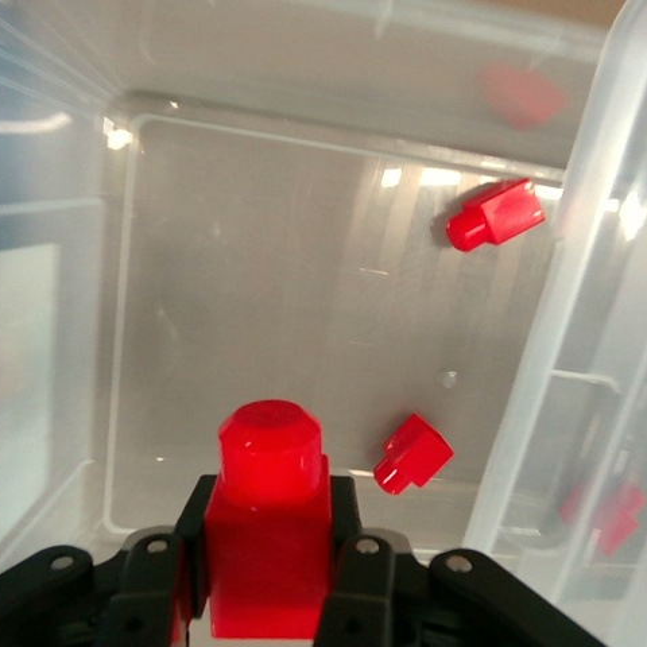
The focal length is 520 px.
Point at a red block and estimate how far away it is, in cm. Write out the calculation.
Location: (268, 511)
Edge pixels: (206, 519), (330, 519)
Span in the image = 330 - 206 = 124 px
Actual span ≈ 3.0 cm
Depth = focal length × actual span / span in the image = 520 × 3.0 / 124 = 12.6 cm
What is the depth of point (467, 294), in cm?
37.9
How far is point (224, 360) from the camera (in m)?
0.374
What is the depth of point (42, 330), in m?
0.291
